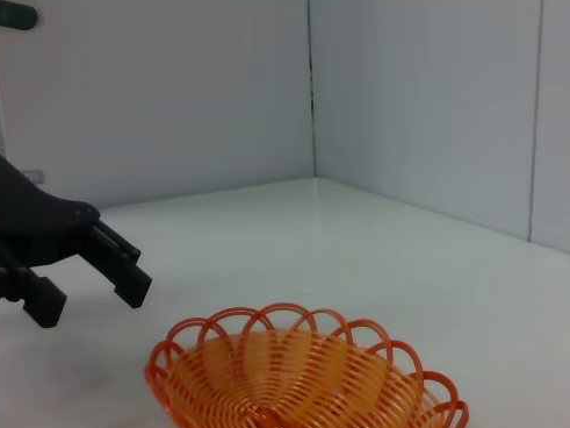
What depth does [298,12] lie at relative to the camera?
92.3 cm

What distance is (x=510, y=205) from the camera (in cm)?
66.8

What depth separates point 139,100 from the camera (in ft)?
2.81

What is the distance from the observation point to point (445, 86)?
2.361ft

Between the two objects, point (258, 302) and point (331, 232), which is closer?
point (258, 302)

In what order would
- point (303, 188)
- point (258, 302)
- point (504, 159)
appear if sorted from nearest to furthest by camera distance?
1. point (258, 302)
2. point (504, 159)
3. point (303, 188)

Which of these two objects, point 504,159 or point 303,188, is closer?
point 504,159

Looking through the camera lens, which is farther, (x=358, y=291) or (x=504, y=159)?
(x=504, y=159)

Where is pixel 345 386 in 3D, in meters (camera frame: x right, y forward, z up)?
(0.032, 0.372, -0.091)

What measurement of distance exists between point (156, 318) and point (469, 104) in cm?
37.4

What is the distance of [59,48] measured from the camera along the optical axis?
2.643 feet

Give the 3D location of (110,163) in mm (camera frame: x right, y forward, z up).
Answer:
(-210, 859, 61)

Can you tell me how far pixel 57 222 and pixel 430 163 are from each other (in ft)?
1.54

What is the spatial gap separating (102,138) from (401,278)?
1.433 feet

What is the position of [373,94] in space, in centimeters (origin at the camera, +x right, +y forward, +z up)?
(10.5, 83.5, 14.2)

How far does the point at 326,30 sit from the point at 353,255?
1.236 feet

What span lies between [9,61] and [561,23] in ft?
1.86

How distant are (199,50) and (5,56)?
0.22 m

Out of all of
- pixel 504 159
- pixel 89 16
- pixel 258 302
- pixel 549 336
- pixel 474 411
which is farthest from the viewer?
pixel 89 16

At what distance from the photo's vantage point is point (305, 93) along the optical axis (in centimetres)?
95.3

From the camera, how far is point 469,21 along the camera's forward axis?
2.215ft

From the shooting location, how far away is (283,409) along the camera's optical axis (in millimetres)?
373

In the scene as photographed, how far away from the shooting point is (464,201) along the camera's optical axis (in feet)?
2.38
